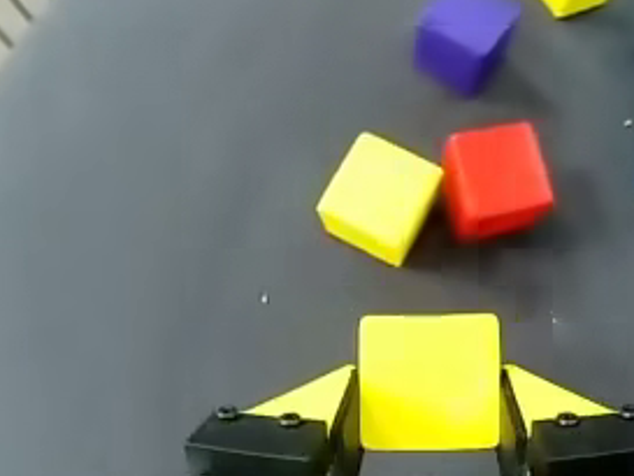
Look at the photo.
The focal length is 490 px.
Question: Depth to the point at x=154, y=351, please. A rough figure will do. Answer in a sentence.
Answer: The camera is 0.19m from the point at x=154, y=351.

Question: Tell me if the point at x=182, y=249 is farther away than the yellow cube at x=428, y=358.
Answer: yes

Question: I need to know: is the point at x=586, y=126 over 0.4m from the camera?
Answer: no

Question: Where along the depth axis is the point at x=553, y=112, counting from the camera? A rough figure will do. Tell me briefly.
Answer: Estimated at 0.18m.

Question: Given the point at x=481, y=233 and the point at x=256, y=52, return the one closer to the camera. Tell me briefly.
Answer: the point at x=481, y=233

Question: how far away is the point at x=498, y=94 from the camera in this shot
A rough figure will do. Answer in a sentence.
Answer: I'd estimate 0.19m.

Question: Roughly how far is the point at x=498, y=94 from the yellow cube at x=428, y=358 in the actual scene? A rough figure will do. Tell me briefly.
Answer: Somewhere around 0.13m.

